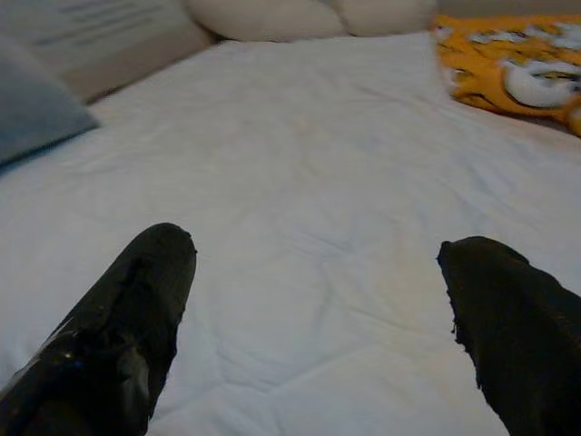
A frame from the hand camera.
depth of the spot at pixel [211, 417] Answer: 26.6cm.
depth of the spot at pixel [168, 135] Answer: 63.3cm.
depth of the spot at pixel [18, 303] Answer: 36.0cm.
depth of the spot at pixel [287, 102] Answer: 70.9cm.
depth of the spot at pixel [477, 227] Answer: 36.3cm.
